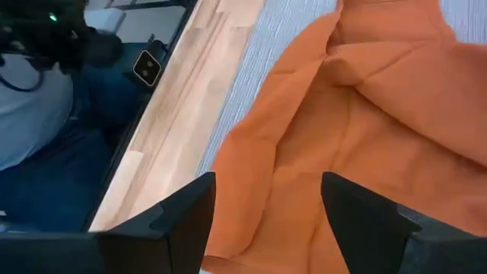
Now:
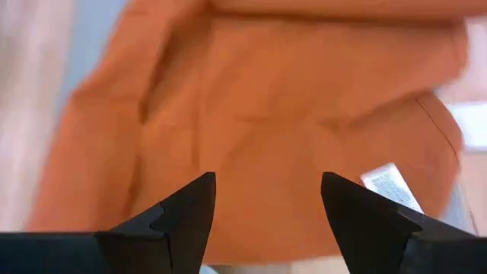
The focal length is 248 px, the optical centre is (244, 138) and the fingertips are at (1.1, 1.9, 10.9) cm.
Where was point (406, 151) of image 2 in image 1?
out of view
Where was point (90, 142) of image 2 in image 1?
[240, 170]
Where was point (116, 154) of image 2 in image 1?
[256, 184]
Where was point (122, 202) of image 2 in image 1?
[256, 223]
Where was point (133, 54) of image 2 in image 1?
[278, 105]
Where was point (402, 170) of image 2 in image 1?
out of view
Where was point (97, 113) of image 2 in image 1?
[247, 149]
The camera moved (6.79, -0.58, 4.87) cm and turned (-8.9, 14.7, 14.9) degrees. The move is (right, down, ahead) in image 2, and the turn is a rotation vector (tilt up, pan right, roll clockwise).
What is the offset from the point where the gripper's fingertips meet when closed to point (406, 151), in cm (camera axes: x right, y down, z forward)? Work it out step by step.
Match in image 1: out of view, so can't triangulate
Estimated depth ≈ 19.5 cm
Right of the camera ≈ 12.9 cm
Down from the camera ≈ 1.0 cm
From the fingertips = (right, down, depth) − fingertips = (12.9, 1.0, 19.5) − (1.1, 1.9, 10.9) = (11.8, -0.9, 8.6) cm
Would the fingertips close on that exact spot? no
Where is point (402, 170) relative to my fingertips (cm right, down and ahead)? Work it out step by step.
Match in image 1: out of view, so can't triangulate
Estimated depth ≈ 19.2 cm
Right of the camera ≈ 12.4 cm
Down from the camera ≈ 2.5 cm
From the fingertips = (right, down, depth) − fingertips = (12.4, 2.5, 19.2) − (1.1, 1.9, 10.9) = (11.3, 0.6, 8.3) cm
Would the fingertips close on that exact spot? no
